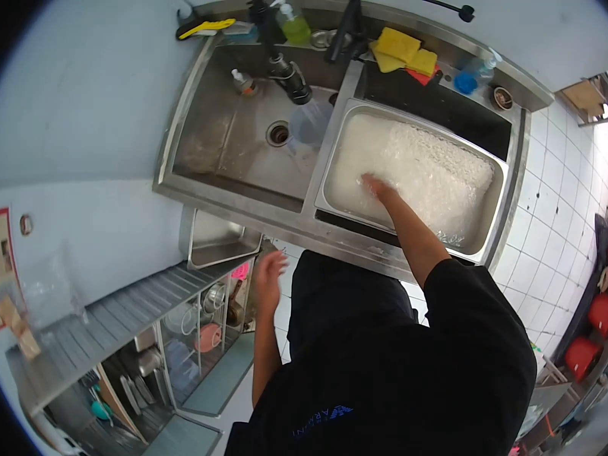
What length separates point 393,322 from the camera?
19.28 inches

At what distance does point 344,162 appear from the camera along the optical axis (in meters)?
0.667

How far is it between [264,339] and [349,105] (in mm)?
632

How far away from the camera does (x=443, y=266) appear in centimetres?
33.5

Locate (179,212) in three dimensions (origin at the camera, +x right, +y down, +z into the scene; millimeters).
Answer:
(-569, -75, 955)

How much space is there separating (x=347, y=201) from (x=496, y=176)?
488mm

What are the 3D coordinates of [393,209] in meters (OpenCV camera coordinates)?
(0.225, -0.049, 0.559)

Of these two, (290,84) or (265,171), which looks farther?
(265,171)

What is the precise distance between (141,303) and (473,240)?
1.193 meters

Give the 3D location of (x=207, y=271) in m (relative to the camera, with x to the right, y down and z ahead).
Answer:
(-0.502, 0.220, 1.113)

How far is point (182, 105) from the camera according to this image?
0.675m

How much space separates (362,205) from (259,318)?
41.9cm

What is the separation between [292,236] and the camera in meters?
0.652

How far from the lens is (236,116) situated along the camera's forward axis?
0.968 m

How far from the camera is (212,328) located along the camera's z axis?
125.5 centimetres

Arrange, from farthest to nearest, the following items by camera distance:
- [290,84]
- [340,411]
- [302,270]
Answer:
[302,270]
[290,84]
[340,411]

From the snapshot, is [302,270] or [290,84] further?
[302,270]

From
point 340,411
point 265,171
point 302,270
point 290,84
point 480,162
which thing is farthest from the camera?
point 265,171

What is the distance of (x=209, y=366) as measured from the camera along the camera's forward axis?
3.807ft

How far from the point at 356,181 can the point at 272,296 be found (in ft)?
1.312

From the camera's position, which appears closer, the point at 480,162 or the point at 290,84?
the point at 290,84

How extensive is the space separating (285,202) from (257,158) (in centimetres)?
38.6

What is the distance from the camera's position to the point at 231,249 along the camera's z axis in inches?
51.91
